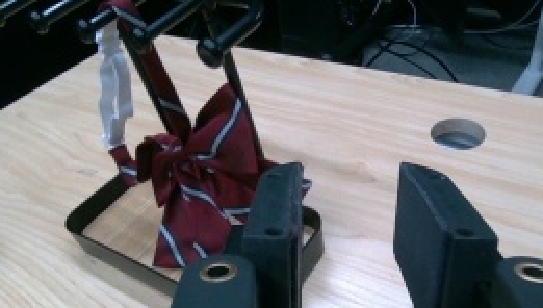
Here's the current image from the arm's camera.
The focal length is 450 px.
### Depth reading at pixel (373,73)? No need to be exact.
The scene depth at pixel (373,73) is 526 mm.

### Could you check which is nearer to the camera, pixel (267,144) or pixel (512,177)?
Of pixel (267,144) and pixel (512,177), the shallower in depth is pixel (512,177).

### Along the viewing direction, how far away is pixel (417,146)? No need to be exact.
Measured from the camera, pixel (417,146) is 411 mm away.

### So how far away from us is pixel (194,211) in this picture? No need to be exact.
The distance between the lens and pixel (194,211) is 343 mm.

